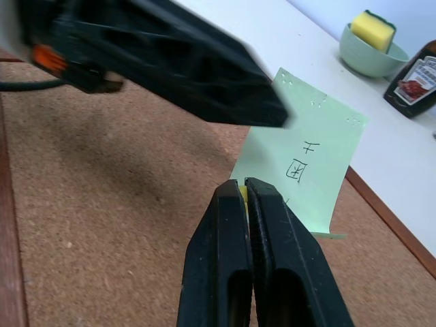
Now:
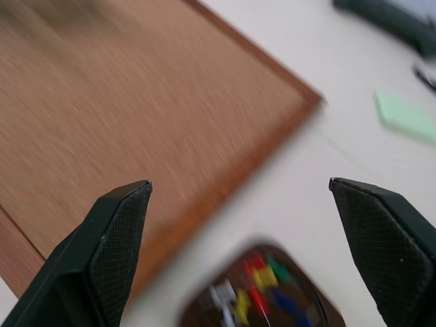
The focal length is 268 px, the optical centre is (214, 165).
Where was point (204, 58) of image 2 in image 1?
[363, 259]
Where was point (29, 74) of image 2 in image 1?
[159, 260]
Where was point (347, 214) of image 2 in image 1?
on the gripper
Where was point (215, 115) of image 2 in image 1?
out of view
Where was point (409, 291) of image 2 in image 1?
on the gripper
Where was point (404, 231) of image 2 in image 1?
on the gripper
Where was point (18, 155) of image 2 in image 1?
out of view
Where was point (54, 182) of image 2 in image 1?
out of view
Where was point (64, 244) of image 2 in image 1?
on the gripper
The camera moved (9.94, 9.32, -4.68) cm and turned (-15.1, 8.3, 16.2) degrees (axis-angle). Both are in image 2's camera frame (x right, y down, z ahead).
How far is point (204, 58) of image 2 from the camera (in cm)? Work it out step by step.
Match in image 1: (363, 259)
Lens distortion: small
With the camera's turn undone = (363, 259) rotated by (15.1, -8.3, -16.2) degrees = (320, 147)
Disparity in x = 320 - 204 = 116 px
Pixels from centre = 320 - 214 = 106 px
Depth = (focal length × move right - pixels from centre × move ahead) / disparity = (268 × 9.94 - 106 × (-4.68)) / 116 = (2663.92 - (-496.08)) / 116 = 3160 / 116 = 27.2 cm
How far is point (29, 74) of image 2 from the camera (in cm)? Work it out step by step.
Match in image 1: (159, 260)
Lens distortion: too large to triangulate
Depth ≈ 20.1 cm
